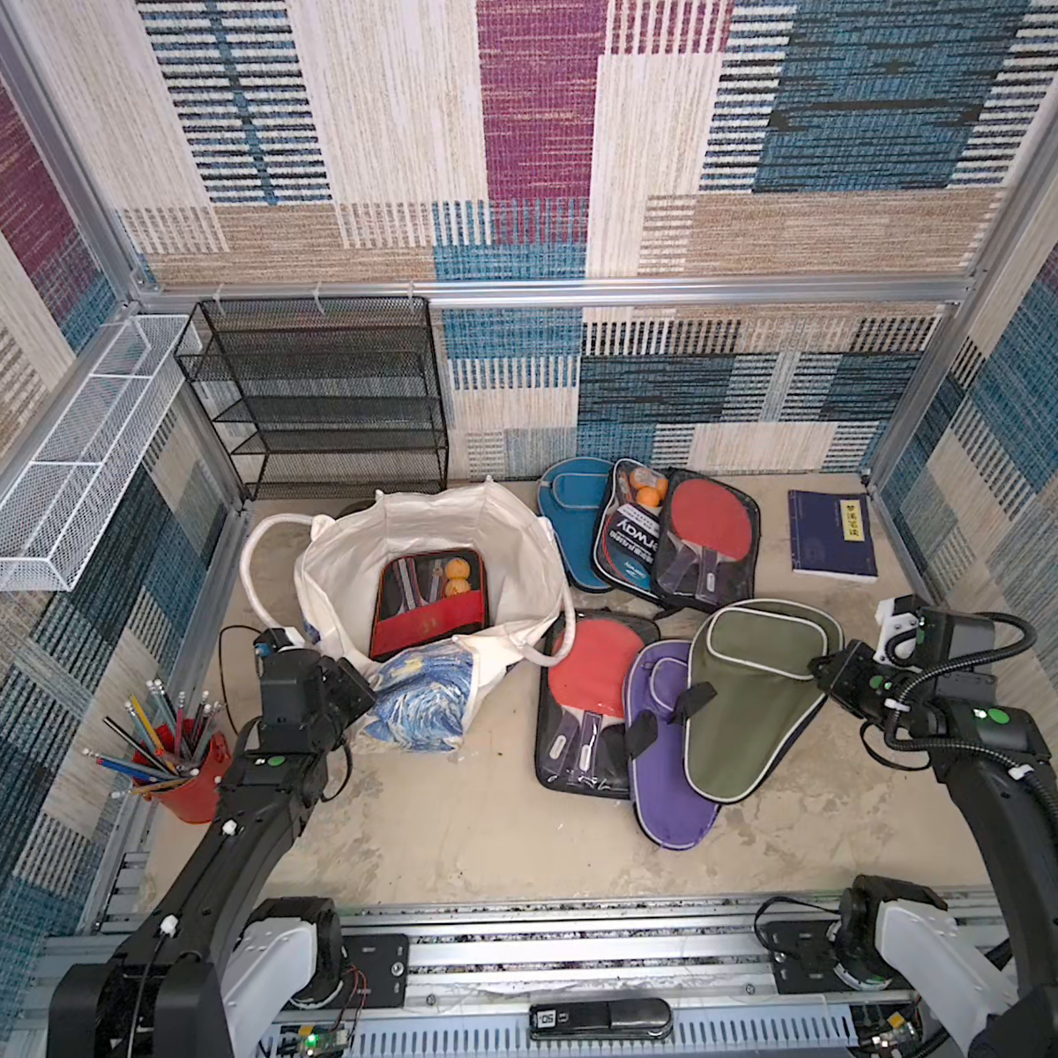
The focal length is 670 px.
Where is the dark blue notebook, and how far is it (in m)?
(832, 533), 1.138 m
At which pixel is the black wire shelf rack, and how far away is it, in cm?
(325, 394), 111.1 cm
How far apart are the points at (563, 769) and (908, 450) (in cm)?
82.3
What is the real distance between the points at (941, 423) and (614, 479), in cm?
52.8
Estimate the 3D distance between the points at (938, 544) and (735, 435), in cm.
37.4
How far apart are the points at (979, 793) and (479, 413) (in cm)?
87.8
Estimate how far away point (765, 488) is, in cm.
122.3
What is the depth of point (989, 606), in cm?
97.9
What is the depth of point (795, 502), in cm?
118.6
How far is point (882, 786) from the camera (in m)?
0.876
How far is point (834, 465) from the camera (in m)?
1.259
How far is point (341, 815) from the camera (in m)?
0.863
